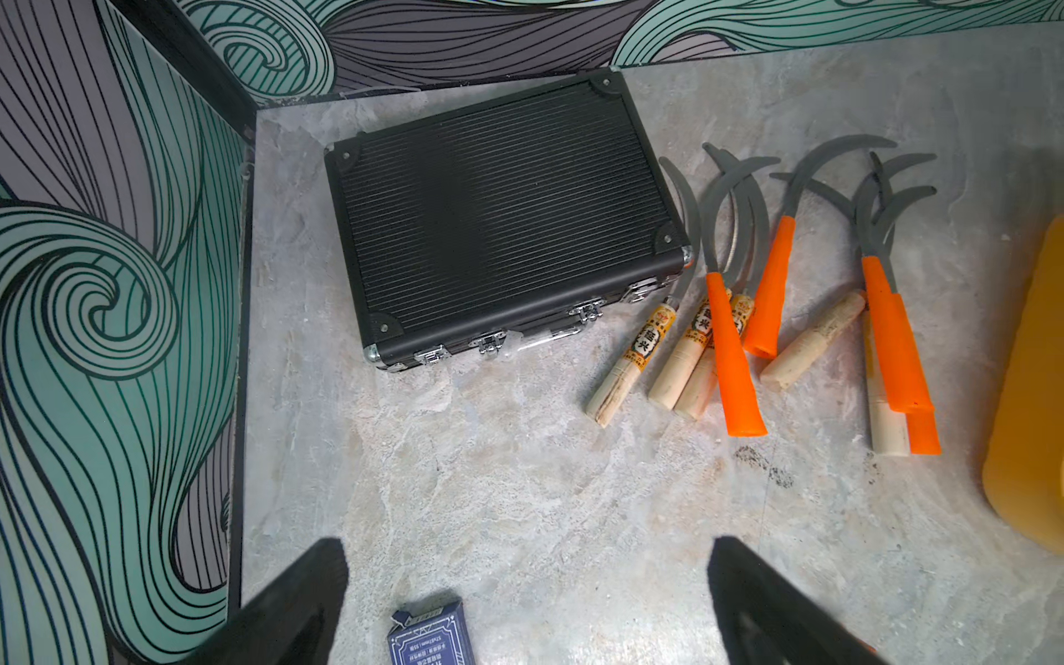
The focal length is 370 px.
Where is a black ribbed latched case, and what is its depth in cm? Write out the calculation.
Location: (507, 218)
Edges: (345, 260), (661, 175)
Size in the image = √((661 - 345)² + (260 - 175)²) = 327 px
Real size ≈ 29.1 cm
Depth = focal length · real size / size in the image = 370 · 29.1 / 327 = 32.9 cm
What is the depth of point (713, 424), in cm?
35.6
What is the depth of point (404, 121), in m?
0.428
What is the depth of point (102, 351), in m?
0.288
